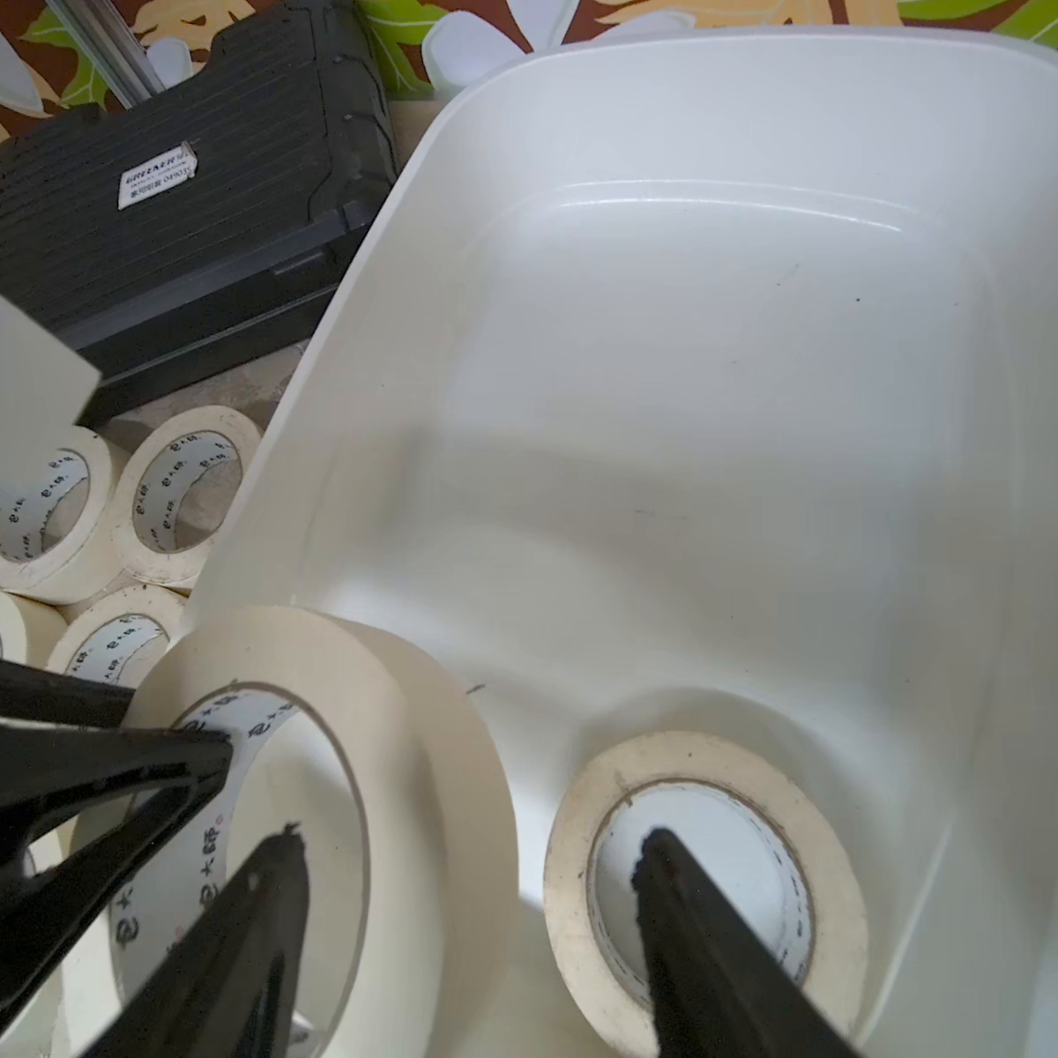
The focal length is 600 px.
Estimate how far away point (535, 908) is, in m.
0.271
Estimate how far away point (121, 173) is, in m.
0.457
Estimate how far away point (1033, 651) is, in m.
0.202
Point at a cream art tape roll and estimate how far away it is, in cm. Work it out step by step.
Pixel: (46, 556)
Edges: (3, 588), (118, 478)
Apparent size = sqrt((118 - 3)^2 + (588 - 478)^2) = 159 px
Physical size: about 10.1 cm
Depth = focal length * physical size / apparent size = 600 * 10.1 / 159 = 38.1 cm
